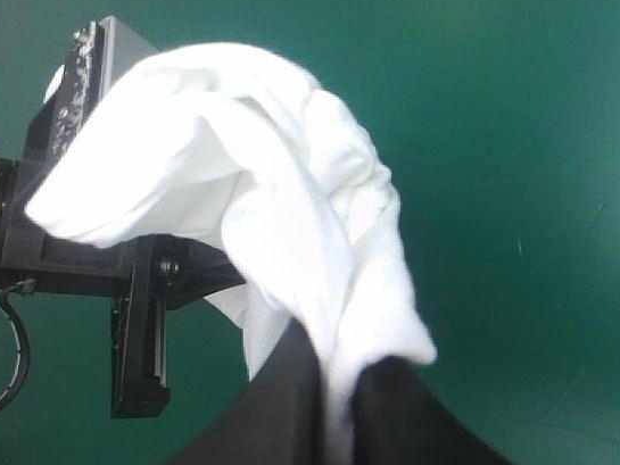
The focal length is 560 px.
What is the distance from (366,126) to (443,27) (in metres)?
0.062

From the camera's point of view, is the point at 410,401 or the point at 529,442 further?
the point at 529,442

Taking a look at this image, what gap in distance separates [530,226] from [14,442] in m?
0.500

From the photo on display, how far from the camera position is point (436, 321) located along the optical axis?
10.25 inches

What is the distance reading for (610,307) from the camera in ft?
0.698

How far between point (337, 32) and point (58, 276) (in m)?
0.196

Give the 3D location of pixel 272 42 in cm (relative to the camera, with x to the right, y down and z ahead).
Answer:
(-2.4, -12.1, 35.2)

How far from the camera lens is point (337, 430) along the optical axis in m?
0.096

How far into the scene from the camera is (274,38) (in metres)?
0.351

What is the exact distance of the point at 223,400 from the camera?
0.351 meters

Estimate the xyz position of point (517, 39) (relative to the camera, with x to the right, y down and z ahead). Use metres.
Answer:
(0.092, -0.086, 0.245)

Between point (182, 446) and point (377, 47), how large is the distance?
0.899 feet

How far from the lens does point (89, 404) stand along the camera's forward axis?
45.1cm

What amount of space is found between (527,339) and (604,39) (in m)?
0.126

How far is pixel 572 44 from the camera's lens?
229 millimetres

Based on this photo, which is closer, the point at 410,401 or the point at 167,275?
the point at 410,401

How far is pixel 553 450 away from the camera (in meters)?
0.223

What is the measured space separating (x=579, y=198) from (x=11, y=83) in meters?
0.609

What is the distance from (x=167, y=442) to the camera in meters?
0.383

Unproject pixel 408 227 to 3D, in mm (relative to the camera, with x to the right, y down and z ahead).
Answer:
(49, -2, 274)

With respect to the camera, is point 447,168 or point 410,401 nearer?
point 410,401
